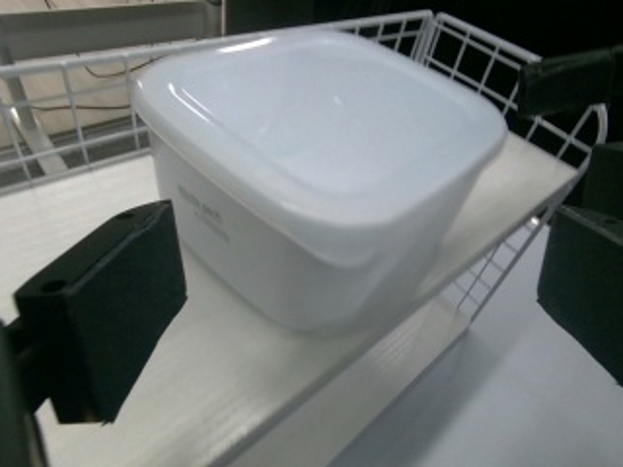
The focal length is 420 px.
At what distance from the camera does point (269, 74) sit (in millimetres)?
169

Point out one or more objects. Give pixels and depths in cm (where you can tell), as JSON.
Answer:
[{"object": "white wire rail", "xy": [67, 92]}, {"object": "white board shelf", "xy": [242, 380], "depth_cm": 14.5}]

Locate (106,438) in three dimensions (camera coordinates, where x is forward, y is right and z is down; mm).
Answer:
(128, -61, 61)

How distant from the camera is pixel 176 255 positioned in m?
0.101

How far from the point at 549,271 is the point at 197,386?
0.369 ft

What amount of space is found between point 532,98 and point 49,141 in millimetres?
1732

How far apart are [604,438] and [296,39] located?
1.372ft

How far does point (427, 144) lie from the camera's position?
6.17 inches

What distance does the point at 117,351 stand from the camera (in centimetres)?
8.0

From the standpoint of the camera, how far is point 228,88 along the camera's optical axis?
0.524ft

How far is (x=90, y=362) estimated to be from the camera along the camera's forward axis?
73 mm

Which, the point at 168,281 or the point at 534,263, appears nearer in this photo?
the point at 168,281

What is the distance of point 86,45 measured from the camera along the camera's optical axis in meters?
1.486

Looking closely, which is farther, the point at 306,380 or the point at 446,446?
the point at 446,446

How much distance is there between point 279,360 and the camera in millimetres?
152

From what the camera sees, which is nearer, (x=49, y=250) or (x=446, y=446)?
(x=49, y=250)

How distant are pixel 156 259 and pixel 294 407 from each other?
3.20 inches

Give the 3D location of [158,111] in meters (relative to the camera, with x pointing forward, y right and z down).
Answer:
(0.144, -0.051, -0.041)
